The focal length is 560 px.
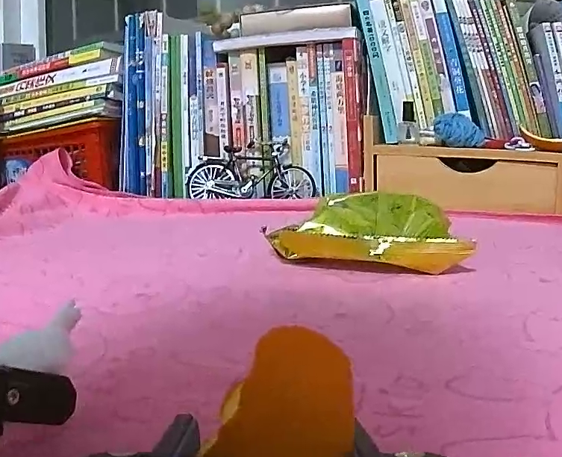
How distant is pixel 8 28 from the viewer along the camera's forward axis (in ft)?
3.462

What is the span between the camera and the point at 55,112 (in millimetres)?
804

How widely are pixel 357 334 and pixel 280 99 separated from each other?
0.545m

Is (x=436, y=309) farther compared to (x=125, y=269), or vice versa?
(x=125, y=269)

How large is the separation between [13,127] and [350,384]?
2.843ft

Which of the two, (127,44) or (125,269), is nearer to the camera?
(125,269)

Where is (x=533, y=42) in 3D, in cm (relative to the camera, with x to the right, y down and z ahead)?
(34.0, -26.0, 67.3)

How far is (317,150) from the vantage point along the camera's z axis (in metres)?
0.771

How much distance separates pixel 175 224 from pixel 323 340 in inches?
21.84

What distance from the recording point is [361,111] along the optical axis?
727 mm

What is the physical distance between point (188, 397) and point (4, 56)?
3.325ft

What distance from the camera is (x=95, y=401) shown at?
23.8 centimetres

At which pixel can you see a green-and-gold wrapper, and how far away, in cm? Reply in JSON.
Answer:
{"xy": [376, 237], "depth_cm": 40.6}

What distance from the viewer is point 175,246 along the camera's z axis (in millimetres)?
530

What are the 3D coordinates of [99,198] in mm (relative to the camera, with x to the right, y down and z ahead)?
(-258, -47, 768)

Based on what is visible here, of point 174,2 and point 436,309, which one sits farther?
point 174,2

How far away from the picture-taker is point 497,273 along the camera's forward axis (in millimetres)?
414

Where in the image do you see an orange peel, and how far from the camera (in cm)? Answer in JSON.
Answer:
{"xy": [282, 423], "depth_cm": 11.2}

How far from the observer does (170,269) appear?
1.460ft
